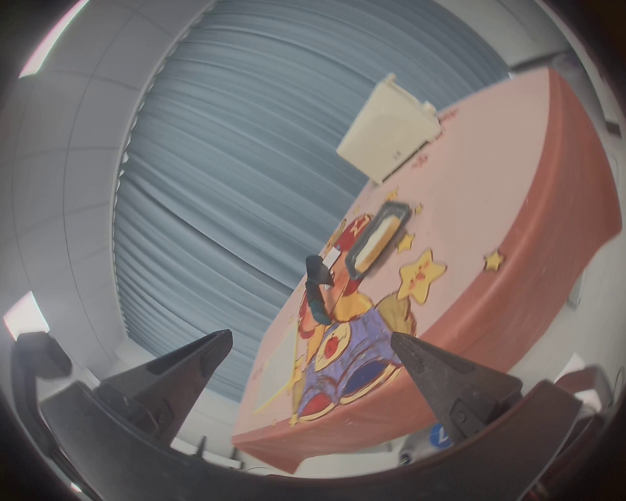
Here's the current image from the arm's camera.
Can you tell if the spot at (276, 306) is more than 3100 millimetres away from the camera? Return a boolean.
False
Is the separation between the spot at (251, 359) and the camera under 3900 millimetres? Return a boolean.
True
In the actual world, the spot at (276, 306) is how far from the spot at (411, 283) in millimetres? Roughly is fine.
About 1410 millimetres
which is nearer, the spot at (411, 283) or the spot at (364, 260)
The spot at (411, 283)
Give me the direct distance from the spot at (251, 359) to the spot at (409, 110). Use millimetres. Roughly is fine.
About 2377 millimetres
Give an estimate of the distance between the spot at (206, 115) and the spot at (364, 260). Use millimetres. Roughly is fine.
About 1432 millimetres
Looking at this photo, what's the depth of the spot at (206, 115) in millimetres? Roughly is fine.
About 877 millimetres
